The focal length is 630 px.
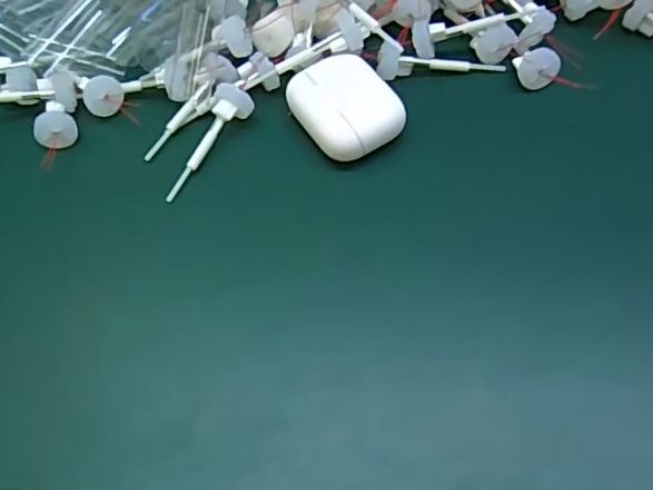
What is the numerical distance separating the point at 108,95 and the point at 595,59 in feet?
0.870

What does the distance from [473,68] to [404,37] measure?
1.60 inches

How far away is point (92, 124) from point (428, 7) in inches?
7.59

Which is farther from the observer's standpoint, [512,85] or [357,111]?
[512,85]

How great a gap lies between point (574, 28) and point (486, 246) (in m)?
0.138

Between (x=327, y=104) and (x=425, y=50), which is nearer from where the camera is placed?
(x=327, y=104)

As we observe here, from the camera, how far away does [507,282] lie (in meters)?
0.326

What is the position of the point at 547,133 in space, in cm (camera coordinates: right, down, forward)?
(11.5, -5.8, 32.7)

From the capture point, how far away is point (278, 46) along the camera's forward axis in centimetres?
33.7

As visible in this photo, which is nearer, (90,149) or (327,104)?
(327,104)

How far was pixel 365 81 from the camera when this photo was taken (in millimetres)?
318

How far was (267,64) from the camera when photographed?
33.7 centimetres

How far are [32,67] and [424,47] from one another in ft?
0.712

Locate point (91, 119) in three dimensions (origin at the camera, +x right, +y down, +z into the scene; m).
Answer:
(-0.128, -0.068, 0.344)

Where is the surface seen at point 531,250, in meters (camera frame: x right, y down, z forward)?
(0.104, 0.003, 0.321)

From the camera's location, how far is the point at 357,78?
0.318 m

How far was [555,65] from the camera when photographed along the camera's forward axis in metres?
0.321

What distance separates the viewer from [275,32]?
335mm

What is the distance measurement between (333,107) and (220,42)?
7.4 cm

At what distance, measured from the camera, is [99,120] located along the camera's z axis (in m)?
0.344

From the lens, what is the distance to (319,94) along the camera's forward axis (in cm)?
31.2
